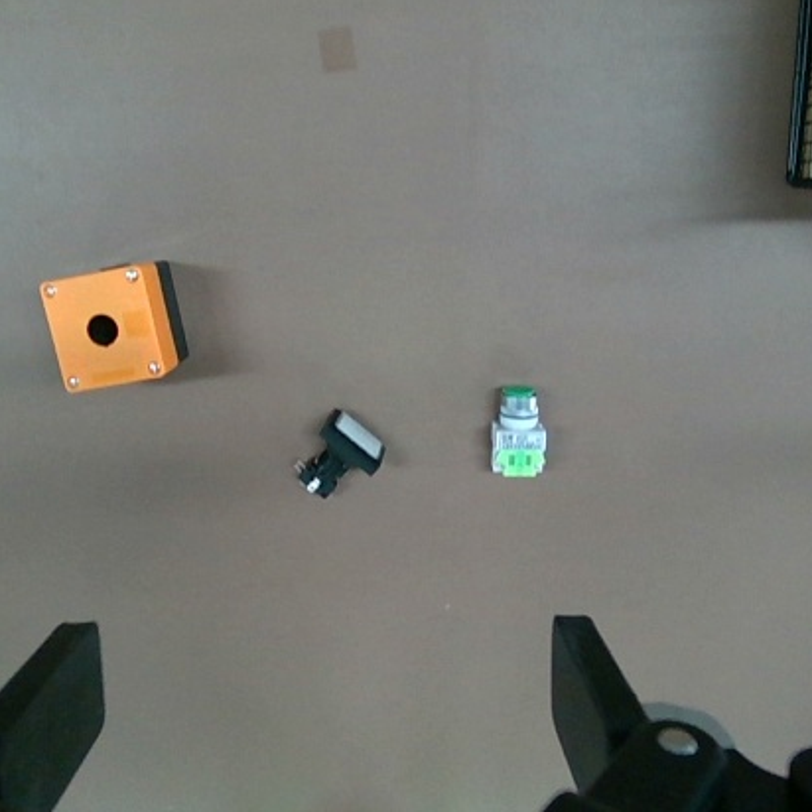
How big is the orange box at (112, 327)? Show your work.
True size ≈ 8.5 cm
Edges: (53, 339), (178, 315)
Apparent size = √((178 - 53)² + (339 - 315)²) = 127 px
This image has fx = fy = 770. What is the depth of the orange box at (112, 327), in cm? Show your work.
Distance = focal length · true size / apparent size = 770 · 8.5 / 127 = 51.5 cm
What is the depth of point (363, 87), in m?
0.54
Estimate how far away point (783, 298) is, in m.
0.56
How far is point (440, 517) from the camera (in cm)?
59.9
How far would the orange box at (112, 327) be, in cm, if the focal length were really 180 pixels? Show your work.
Distance = focal length · true size / apparent size = 180 · 8.5 / 127 = 12.0 cm
